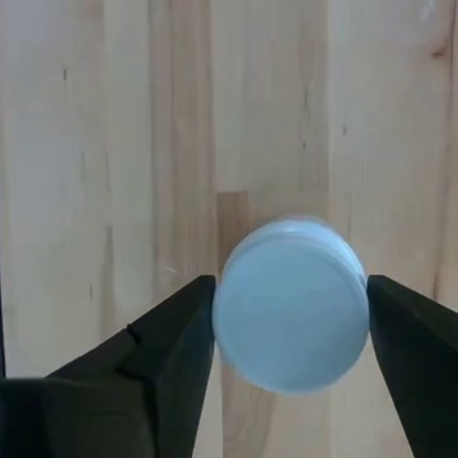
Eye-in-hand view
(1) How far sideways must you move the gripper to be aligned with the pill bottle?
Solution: 0.4 centimeters to the left
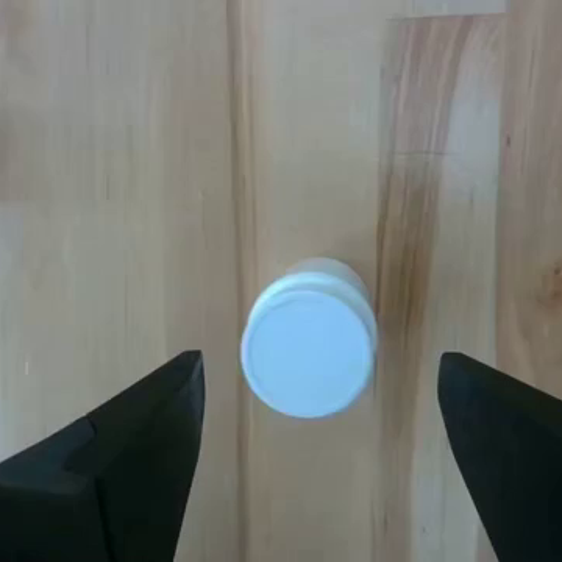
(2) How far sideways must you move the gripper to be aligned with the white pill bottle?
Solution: 0.2 centimeters to the left
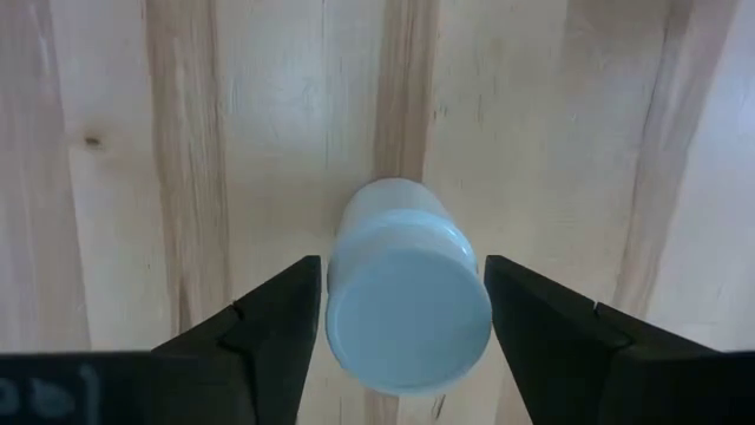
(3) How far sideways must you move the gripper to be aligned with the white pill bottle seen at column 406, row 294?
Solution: 0.4 centimeters to the left
